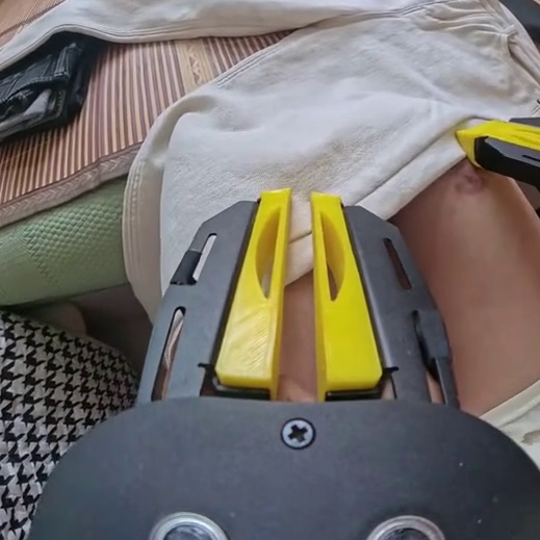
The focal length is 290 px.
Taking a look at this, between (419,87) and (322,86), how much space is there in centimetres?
16.5

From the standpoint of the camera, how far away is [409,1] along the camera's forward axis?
0.410 meters

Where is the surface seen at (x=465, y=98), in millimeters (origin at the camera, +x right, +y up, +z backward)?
(323, 273, -356)

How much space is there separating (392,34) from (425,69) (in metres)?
0.113

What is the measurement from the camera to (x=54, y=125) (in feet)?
1.309

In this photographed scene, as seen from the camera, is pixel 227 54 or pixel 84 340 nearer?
pixel 227 54

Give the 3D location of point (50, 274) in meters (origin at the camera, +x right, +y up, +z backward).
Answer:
(-0.347, -0.022, -0.397)

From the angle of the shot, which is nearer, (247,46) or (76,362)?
(247,46)

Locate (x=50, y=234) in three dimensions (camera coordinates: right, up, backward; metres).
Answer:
(-0.335, 0.037, -0.377)

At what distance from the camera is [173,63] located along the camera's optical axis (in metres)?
0.410

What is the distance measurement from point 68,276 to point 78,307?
333mm

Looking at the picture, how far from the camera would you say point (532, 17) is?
377mm

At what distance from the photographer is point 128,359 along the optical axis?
81.8 centimetres

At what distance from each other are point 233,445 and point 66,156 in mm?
516

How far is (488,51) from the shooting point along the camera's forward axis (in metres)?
0.361

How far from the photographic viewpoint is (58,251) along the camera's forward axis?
386 millimetres

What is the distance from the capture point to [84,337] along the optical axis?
64.1 cm

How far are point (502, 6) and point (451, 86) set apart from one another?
36.7cm

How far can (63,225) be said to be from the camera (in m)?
0.381

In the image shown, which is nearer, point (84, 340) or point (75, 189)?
point (75, 189)

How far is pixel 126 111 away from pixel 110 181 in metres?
0.121
